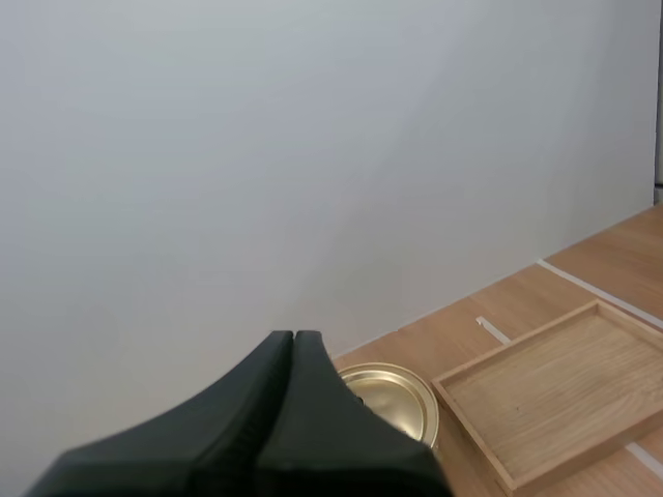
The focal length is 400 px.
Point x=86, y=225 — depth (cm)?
Point x=86, y=225 sits about 45.9 centimeters away.

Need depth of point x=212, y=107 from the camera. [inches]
The depth is 17.9 inches.

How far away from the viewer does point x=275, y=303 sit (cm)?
I'd estimate 57.4 centimeters.

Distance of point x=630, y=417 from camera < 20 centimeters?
no

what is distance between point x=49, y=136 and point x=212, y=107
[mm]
170 millimeters or so.

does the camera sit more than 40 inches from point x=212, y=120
no

